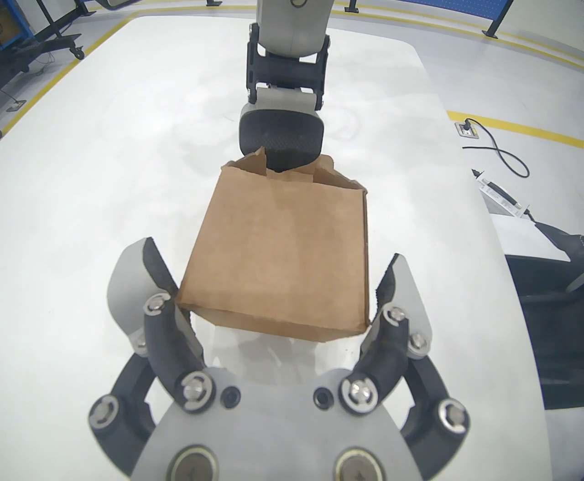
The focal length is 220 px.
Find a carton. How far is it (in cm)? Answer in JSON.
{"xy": [284, 256], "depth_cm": 10.1}
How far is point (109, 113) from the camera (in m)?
0.268
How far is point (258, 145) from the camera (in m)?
0.153
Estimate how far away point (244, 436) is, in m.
0.050
